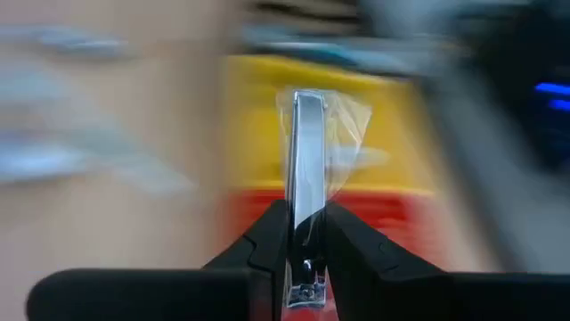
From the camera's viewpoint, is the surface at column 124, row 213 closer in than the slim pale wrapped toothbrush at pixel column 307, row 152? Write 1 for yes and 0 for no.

0

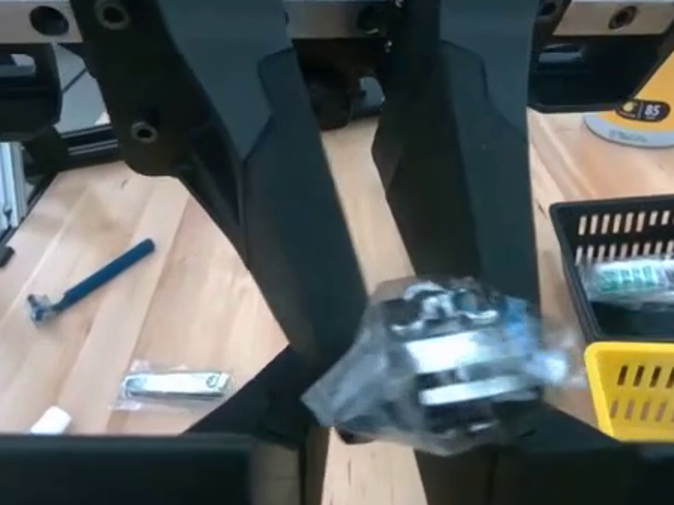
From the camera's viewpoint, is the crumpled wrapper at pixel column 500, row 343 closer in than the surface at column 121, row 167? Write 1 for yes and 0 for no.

1

